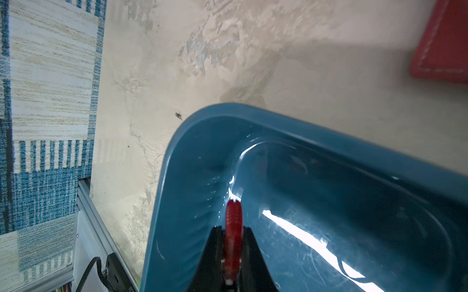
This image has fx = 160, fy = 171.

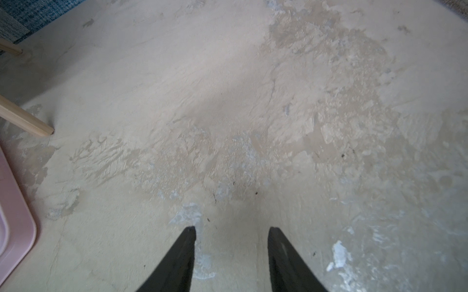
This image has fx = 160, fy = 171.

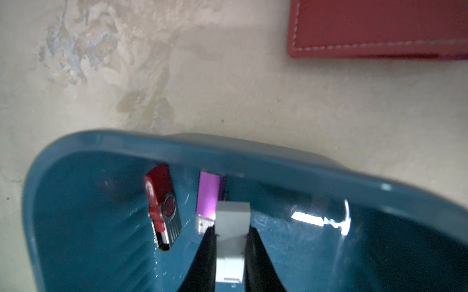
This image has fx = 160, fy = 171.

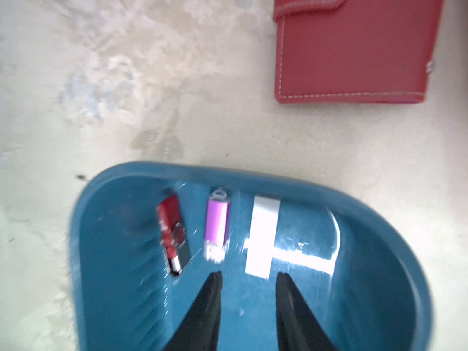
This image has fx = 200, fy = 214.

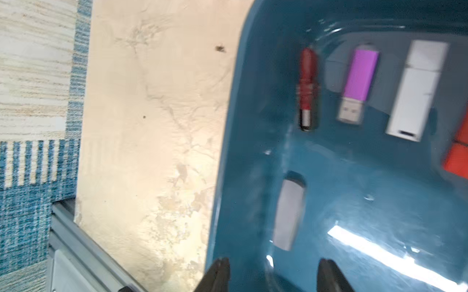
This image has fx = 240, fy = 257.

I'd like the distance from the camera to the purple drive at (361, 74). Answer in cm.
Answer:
~15.5cm
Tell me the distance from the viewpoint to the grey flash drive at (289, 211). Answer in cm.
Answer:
~19.5cm
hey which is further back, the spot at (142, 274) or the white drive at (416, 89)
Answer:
The spot at (142, 274)
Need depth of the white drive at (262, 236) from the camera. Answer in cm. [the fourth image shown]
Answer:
~14.7cm
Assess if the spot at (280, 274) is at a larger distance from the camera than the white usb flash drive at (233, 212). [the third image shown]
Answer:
Yes
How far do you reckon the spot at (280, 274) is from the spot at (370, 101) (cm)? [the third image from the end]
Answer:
~12.0cm
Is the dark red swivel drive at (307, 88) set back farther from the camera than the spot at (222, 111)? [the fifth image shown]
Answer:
No
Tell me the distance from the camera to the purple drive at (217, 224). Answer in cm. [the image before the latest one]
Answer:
~15.0cm
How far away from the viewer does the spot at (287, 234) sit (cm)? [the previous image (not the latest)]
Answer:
~14.2cm
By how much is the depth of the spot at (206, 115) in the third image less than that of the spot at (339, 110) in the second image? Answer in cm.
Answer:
4.4cm
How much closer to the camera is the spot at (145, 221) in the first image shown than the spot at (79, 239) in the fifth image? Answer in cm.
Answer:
18.9cm
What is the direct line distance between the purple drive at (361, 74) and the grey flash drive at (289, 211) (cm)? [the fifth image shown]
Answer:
~11.1cm
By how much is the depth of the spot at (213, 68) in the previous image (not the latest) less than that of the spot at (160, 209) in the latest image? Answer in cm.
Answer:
17.3cm
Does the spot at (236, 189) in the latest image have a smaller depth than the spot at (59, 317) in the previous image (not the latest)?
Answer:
Yes
